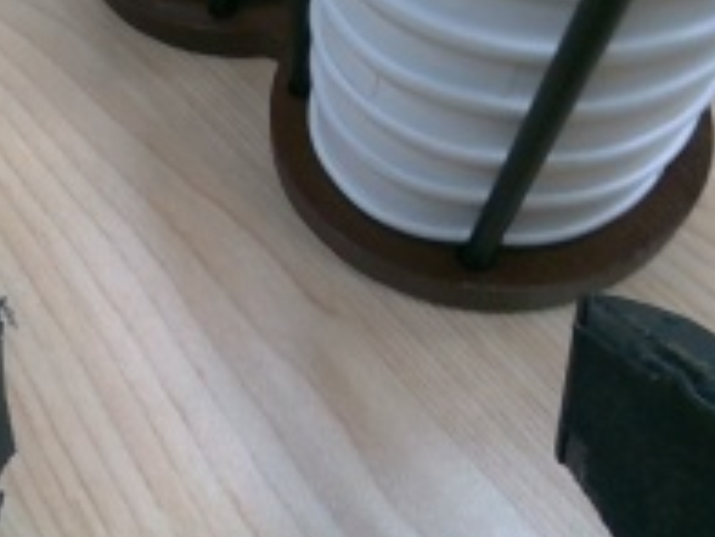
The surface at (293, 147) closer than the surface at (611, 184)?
No
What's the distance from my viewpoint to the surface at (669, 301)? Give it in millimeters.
198 mm
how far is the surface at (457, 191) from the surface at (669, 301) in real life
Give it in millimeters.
63 mm
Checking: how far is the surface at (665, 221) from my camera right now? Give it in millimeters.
195 mm
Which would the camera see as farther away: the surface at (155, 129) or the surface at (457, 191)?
The surface at (155, 129)
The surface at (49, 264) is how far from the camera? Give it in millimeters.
192 mm
